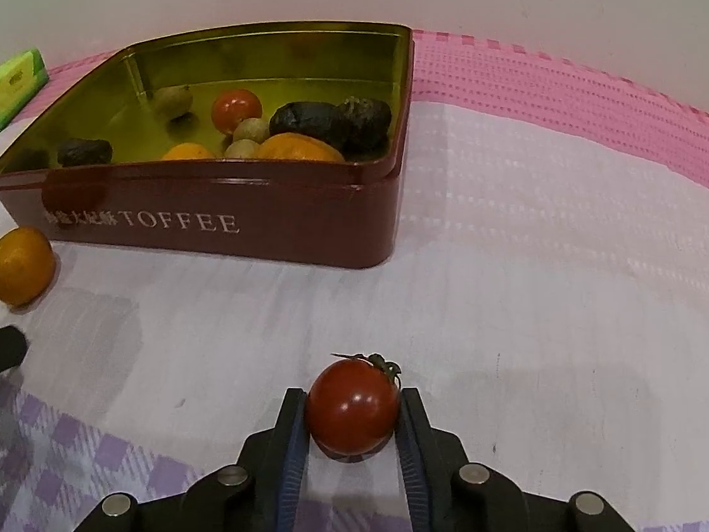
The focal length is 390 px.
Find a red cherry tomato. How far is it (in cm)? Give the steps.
Position in the image: (351, 408)
Edge pixels: (305, 408), (399, 408)
Span in pixels = 399 − 305 = 94 px
Physical span ≈ 2.6 cm
Depth = focal length × physical span / span in pixels = 390 × 2.6 / 94 = 10.8 cm
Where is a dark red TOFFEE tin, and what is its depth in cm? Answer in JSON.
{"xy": [289, 239], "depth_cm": 14.7}
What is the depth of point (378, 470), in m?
0.114
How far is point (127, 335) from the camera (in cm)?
14.0
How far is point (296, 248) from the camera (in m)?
0.151
